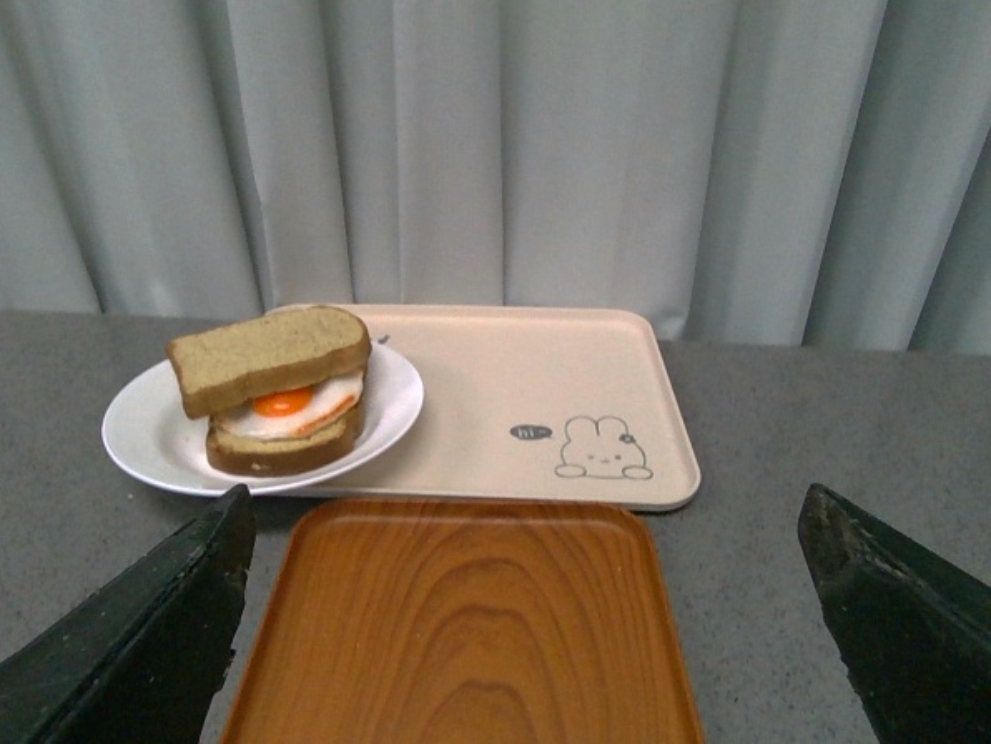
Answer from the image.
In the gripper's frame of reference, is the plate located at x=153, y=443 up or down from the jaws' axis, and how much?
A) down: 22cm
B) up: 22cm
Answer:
A
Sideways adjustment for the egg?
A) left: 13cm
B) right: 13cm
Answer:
A
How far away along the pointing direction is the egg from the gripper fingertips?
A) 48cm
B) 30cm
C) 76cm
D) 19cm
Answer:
B
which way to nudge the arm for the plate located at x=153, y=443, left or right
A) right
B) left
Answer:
B
